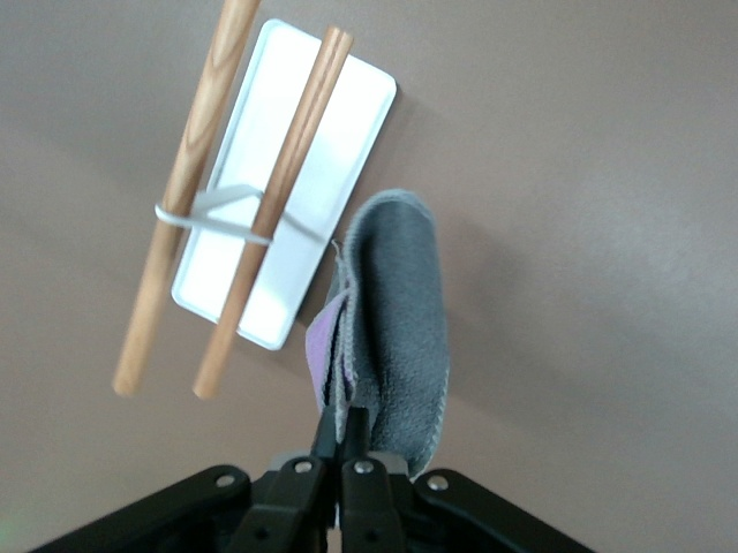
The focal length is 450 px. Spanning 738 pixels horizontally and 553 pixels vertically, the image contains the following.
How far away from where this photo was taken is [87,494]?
1.557 ft

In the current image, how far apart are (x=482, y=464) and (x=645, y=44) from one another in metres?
0.35

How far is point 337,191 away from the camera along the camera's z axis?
1.126ft

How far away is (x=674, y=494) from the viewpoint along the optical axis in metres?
0.39

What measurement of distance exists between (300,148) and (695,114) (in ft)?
0.89

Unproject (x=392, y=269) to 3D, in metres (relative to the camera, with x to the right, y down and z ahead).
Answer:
(0.008, -0.005, 0.190)

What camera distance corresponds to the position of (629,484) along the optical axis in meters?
0.39

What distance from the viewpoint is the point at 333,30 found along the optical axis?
0.22m

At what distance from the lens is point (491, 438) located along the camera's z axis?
39.5 centimetres

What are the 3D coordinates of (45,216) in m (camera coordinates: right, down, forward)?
(-0.286, -0.057, 0.387)

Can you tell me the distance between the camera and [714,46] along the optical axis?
293mm

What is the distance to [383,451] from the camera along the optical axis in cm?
18.9

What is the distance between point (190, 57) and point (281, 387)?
0.28 metres

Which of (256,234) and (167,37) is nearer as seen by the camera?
(256,234)

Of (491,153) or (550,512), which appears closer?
(491,153)

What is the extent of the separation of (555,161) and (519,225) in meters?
0.05

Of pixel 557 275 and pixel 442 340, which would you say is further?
pixel 557 275

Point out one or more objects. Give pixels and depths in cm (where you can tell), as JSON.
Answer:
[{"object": "slim white bracket", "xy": [216, 209]}, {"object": "towel", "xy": [397, 308], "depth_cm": 18.9}, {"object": "rack", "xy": [325, 173], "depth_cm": 34.0}]
